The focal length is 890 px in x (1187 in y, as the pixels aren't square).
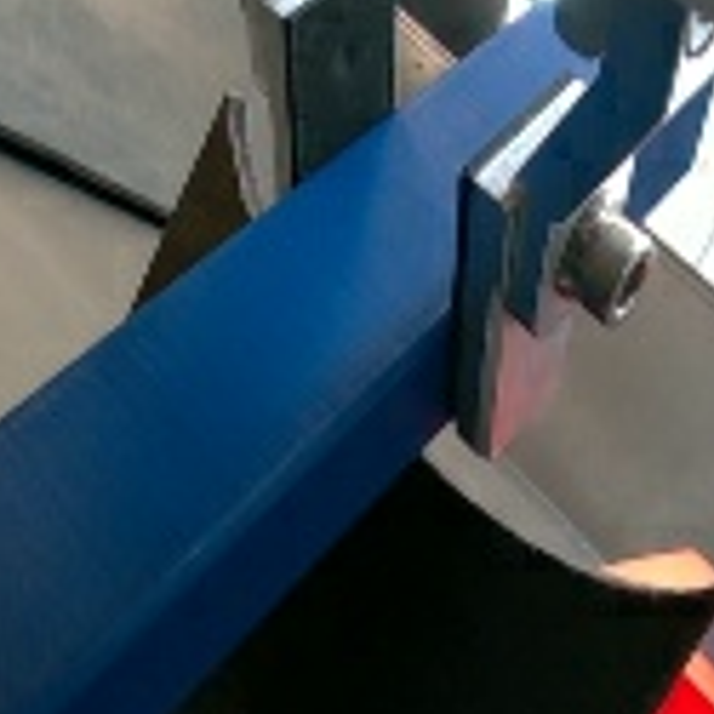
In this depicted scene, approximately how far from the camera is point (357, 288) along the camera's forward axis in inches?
5.04

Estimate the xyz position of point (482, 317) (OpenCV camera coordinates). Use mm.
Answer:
(17, -4, 118)

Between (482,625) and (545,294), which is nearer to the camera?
(545,294)

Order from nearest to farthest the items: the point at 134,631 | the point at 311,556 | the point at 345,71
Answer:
the point at 134,631, the point at 311,556, the point at 345,71

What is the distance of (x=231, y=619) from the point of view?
0.370ft

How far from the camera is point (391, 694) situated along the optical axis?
15.5cm

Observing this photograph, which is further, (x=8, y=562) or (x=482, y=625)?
(x=482, y=625)

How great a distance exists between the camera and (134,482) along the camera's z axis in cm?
11.0

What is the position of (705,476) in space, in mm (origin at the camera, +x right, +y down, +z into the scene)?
(214, 55, 541)

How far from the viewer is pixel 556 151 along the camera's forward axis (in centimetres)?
11.2

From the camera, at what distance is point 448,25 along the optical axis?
1.748 m

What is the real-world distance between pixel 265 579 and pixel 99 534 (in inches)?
0.85

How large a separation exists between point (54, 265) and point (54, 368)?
2.55 inches

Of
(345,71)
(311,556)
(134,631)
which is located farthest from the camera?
(345,71)

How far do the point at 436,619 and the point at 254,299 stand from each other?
0.055 meters

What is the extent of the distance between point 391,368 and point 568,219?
2.7 centimetres

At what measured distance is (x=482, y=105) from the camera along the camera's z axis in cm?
15.1

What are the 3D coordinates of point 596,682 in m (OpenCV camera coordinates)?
(0.038, 0.039, 0.139)

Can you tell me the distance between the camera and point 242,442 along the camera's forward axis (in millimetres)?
114

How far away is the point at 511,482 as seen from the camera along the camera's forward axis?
0.539 meters

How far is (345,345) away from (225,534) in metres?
0.027
